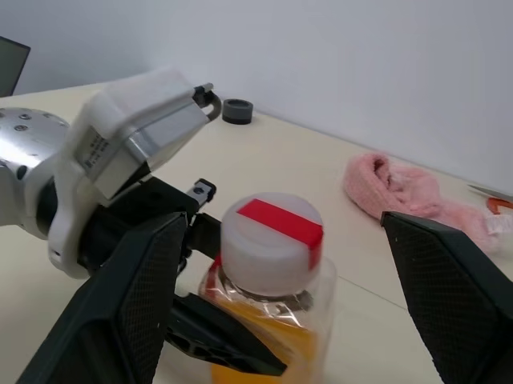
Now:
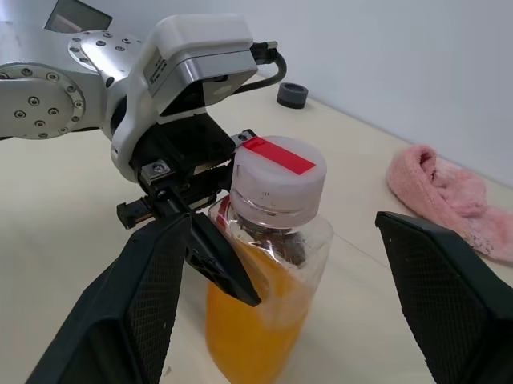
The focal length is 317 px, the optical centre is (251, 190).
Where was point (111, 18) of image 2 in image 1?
[28, 48]
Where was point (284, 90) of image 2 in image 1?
[229, 107]
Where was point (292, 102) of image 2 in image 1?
[238, 119]
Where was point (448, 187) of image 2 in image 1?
[404, 190]
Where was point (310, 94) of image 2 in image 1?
[255, 107]
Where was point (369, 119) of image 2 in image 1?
[317, 125]
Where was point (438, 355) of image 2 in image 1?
on the gripper
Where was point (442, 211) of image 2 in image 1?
hidden
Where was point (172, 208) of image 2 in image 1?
hidden
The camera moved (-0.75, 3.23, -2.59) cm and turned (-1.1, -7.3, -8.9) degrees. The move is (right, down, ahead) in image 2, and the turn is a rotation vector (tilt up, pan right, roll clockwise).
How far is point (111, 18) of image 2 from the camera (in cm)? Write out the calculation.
In image 1: (28, 48)
Lens distortion: small
Without the rotation = (28, 48) rotated by (1.1, 7.3, 8.9) degrees = (105, 23)
Shift in x = 105 - 111 = -6 px, too small to triangulate
Depth ≈ 89.0 cm
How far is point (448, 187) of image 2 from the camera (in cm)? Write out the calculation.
In image 1: (404, 190)
Lens distortion: small
Without the rotation = (404, 190) rotated by (1.1, 7.3, 8.9) degrees = (456, 212)
Shift in y = 212 - 187 = 25 px
Pixels from centre = 212 - 190 = 22 px
Depth = (focal length * move down - pixels from centre * move ahead) / shift = (317 * 3.23 - 22 * (-2.59)) / 25 = (1023.91 - (-56.98)) / 25 = 1080.89 / 25 = 43.2 cm
